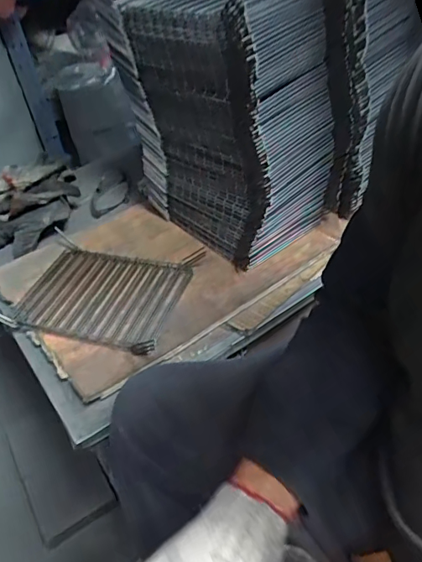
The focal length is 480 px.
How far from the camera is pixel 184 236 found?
919 mm

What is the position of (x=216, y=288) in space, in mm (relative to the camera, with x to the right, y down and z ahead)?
(10, 12, 804)

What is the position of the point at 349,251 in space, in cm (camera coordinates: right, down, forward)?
(13.5, -2.9, 46.8)

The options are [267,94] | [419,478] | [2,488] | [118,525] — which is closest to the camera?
[419,478]

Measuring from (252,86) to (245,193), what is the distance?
0.576 ft

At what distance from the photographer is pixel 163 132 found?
82.3 centimetres

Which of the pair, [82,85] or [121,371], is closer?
[121,371]

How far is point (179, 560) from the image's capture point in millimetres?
355

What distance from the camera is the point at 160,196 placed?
928mm

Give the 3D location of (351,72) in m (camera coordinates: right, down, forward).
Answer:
(0.220, -0.328, 0.754)

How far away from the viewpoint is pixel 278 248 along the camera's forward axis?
841 mm

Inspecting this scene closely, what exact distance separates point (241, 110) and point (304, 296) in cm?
30.7

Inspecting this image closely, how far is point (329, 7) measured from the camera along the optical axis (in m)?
0.708

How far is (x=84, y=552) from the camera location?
0.973m

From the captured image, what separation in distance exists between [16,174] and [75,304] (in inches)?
12.72

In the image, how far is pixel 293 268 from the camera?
823mm

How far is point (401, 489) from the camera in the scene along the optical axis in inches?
14.33

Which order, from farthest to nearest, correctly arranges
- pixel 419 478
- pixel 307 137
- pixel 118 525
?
pixel 118 525 > pixel 307 137 > pixel 419 478

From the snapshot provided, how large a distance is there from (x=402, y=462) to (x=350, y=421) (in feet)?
0.220

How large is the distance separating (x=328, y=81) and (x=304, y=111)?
0.073 meters

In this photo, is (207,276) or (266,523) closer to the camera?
(266,523)

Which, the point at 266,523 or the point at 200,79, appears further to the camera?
the point at 200,79

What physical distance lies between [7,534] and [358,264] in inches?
42.88
